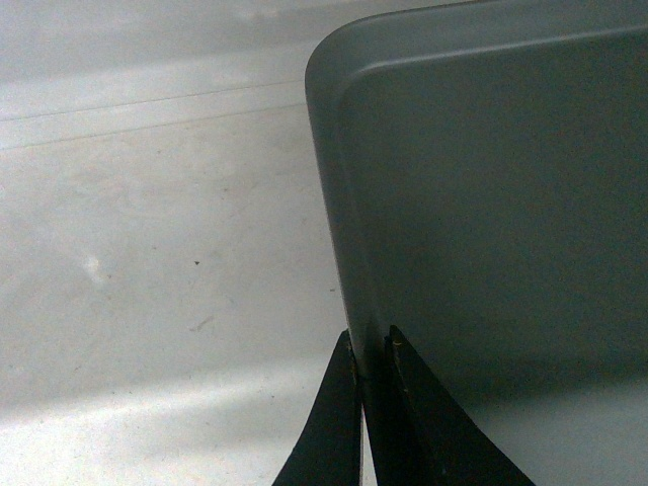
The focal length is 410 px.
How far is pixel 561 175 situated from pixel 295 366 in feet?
0.478

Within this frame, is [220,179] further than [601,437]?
Yes

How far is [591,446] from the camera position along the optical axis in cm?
9.1

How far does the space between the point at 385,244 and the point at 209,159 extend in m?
0.225

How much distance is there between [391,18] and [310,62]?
0.111ft

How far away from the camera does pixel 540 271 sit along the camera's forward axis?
0.370ft

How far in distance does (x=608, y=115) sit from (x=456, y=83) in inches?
2.11

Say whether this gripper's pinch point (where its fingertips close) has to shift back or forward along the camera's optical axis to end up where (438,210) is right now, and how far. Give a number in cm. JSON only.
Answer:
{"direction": "forward", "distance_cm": 2.5}

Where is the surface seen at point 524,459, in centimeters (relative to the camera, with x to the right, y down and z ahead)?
(4.3, 4.6, 9.1)

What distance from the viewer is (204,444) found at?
18.9cm

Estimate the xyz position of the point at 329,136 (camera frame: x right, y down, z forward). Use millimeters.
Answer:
(0, -40, 140)

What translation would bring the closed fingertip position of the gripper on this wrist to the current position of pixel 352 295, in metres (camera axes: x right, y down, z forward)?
(-0.003, -0.011, 0.010)

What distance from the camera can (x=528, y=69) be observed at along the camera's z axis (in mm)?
154

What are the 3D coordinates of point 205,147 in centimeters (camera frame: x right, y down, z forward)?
(-9.7, -8.2, 31.5)

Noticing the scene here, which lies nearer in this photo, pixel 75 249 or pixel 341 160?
pixel 341 160

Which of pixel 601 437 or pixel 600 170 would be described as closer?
pixel 601 437

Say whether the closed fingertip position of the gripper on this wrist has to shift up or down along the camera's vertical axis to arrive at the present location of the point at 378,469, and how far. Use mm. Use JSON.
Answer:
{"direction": "down", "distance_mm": 20}

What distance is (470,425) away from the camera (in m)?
0.069

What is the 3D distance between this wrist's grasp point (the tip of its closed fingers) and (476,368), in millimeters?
28

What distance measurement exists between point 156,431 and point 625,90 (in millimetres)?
244

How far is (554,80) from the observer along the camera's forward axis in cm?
15.1

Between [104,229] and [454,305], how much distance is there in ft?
0.815

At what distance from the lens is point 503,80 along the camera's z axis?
151 millimetres

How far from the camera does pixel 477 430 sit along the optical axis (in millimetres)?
68

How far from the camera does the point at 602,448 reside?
91 mm

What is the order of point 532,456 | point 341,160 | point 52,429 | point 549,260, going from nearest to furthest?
1. point 532,456
2. point 549,260
3. point 341,160
4. point 52,429

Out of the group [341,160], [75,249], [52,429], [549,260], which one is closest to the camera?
[549,260]
